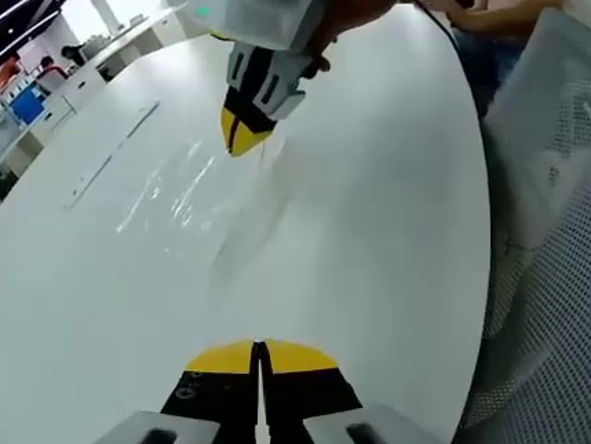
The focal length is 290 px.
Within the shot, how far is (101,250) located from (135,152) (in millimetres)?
212

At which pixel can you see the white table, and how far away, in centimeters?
(358,247), 22.9 centimeters

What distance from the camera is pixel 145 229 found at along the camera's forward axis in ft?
1.029

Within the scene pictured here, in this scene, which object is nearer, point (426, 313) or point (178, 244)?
point (426, 313)

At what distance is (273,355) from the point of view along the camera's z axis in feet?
0.331

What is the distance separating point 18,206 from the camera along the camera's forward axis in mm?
545

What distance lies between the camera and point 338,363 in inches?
7.05

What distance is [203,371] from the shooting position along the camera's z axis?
0.087 m

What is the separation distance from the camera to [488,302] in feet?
0.566

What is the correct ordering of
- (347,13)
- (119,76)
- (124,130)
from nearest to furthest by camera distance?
(347,13)
(124,130)
(119,76)

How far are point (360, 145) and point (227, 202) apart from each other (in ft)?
0.501

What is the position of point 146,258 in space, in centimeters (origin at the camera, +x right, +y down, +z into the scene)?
(-15.9, 4.1, 28.4)

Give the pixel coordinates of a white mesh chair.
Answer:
(586, 273)

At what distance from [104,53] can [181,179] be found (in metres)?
3.351

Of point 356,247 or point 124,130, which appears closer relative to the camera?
point 356,247

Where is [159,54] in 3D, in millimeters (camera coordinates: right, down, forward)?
(-546, -695, 966)

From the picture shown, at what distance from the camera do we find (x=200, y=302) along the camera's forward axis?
9.26 inches

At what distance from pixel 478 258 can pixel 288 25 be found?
21.1 cm

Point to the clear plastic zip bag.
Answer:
[177,185]

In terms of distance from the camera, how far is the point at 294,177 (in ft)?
0.971
